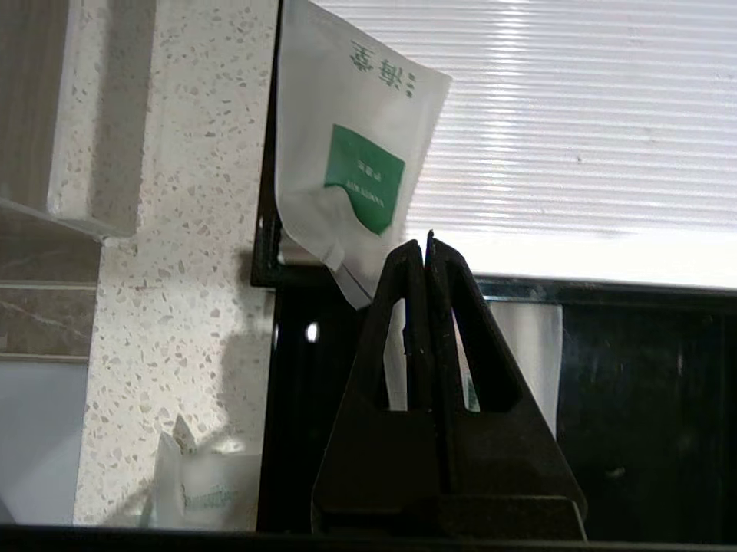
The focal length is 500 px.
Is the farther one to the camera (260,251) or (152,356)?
(152,356)

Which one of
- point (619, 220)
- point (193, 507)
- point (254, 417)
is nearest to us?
point (619, 220)

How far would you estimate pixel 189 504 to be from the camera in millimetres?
211

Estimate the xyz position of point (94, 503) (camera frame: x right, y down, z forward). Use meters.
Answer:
(-0.132, 0.110, 0.242)

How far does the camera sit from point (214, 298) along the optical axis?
25.1 centimetres

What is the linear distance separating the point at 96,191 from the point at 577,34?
21.0 centimetres

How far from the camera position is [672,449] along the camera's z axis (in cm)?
21.8

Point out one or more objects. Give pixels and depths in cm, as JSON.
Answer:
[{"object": "green square label", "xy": [361, 156], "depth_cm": 14.1}]

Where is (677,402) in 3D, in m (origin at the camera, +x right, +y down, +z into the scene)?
(0.139, 0.057, 0.219)

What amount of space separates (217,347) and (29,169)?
0.357 feet

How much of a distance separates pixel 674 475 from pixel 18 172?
30.2 cm

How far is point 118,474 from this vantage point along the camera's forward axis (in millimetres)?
243

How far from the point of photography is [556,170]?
0.18 m

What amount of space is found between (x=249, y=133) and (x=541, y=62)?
14.5 centimetres

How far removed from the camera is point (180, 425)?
0.24 m

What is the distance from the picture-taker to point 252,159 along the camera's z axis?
0.26 m

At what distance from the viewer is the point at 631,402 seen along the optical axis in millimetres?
220

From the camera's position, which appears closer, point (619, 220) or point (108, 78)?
point (619, 220)
